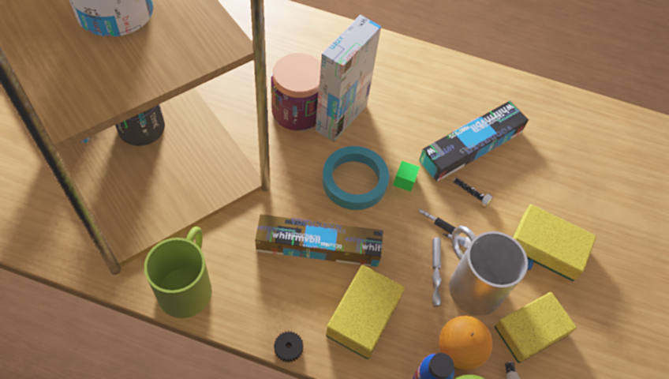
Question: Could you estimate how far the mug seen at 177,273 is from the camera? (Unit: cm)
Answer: 92.7 centimeters

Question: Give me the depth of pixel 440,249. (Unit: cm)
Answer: 96.9 centimeters

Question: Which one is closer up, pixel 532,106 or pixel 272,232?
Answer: pixel 272,232

